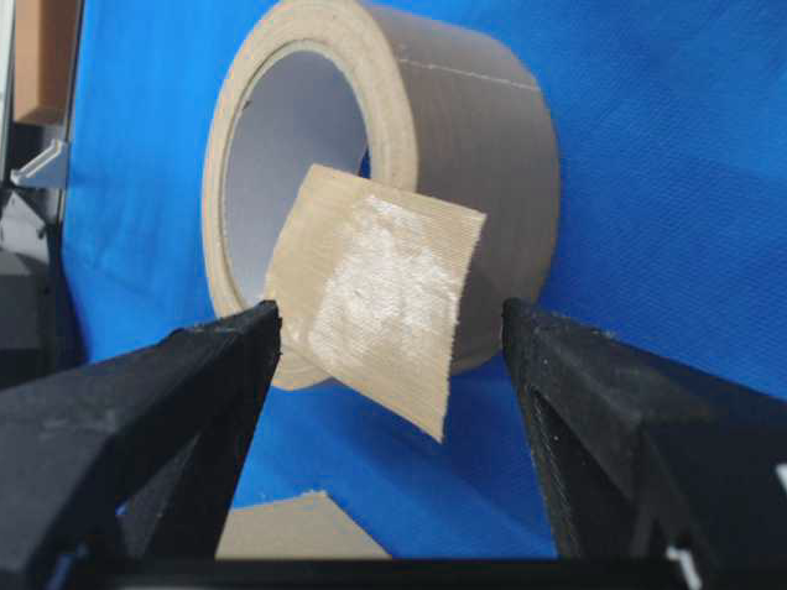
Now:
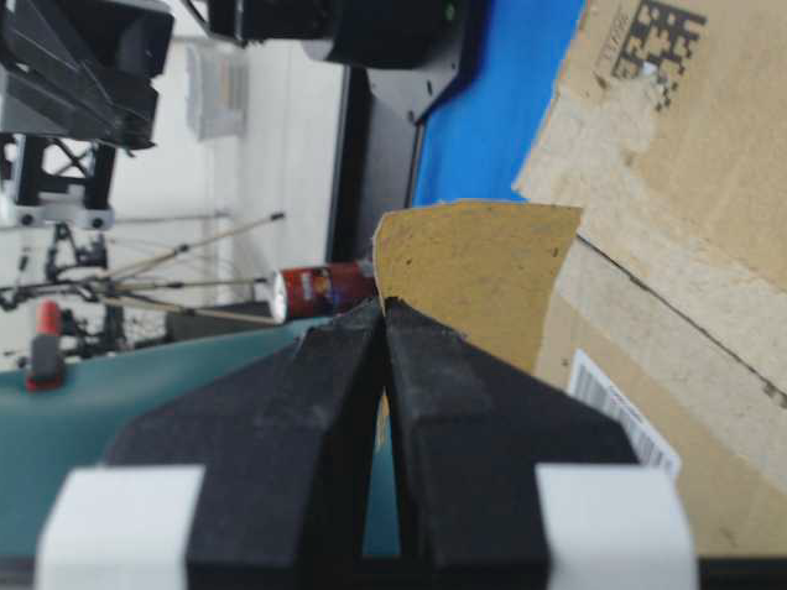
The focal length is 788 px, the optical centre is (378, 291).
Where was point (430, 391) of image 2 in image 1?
on the gripper
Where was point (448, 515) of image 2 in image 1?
on the gripper
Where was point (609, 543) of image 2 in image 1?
out of view
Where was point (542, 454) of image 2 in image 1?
on the gripper
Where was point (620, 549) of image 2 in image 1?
out of view
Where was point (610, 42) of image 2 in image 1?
out of view
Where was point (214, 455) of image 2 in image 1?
on the gripper
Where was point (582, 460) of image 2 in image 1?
on the gripper
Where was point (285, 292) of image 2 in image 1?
out of view
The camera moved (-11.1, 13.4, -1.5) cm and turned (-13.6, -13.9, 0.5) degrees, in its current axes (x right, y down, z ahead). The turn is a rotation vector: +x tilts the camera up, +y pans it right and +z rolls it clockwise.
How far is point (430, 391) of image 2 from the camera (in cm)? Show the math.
In image 1: it moves with the camera, so can't triangulate
Estimated depth: about 8.6 cm
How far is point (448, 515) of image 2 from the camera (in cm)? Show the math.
In image 1: it moves with the camera, so can't triangulate
Estimated depth: about 6.5 cm
